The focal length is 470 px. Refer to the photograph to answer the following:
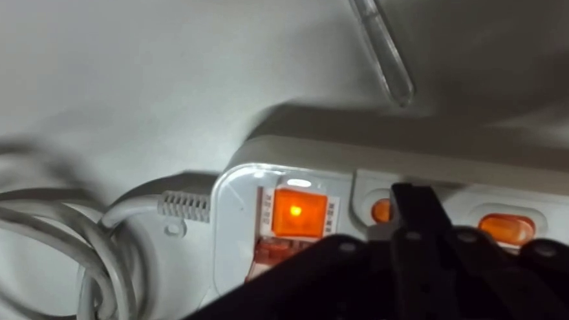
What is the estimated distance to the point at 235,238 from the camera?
0.638ft

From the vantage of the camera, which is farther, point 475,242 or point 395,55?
point 395,55

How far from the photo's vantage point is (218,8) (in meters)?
0.20

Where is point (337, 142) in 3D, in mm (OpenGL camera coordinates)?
(24, 8, -211)

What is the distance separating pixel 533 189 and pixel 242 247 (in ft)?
0.39

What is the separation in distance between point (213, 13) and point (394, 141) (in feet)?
0.31

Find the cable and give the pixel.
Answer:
(113,264)

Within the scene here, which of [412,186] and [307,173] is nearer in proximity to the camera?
[412,186]

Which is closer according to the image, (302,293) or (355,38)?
(302,293)

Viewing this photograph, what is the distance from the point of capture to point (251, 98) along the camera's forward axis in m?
0.21

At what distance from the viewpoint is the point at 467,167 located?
0.642ft

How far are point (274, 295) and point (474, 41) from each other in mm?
143

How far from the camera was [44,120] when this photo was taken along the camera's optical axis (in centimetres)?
23.2

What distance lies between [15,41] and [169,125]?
0.07 m

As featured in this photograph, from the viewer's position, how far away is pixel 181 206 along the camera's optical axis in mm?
218

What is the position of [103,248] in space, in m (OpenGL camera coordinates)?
(-0.085, -0.042, -0.232)

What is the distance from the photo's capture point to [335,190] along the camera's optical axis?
0.18 metres

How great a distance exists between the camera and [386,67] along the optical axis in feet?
0.65
